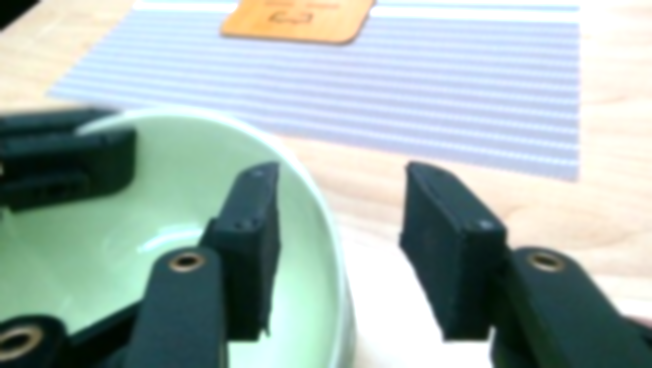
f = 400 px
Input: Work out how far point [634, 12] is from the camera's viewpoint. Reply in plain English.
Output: 29.9 cm from the camera.
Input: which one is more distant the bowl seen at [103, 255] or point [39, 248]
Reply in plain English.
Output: My answer is the bowl seen at [103, 255].
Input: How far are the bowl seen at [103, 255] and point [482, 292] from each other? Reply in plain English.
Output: Just about 14.0 cm.
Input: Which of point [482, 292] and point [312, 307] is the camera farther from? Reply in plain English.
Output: Point [312, 307] sits farther back.
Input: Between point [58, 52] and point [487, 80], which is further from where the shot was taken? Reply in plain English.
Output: It's point [58, 52].
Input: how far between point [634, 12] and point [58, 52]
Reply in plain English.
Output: My estimate is 53.2 cm.
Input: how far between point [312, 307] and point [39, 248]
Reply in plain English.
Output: approx 9.6 cm
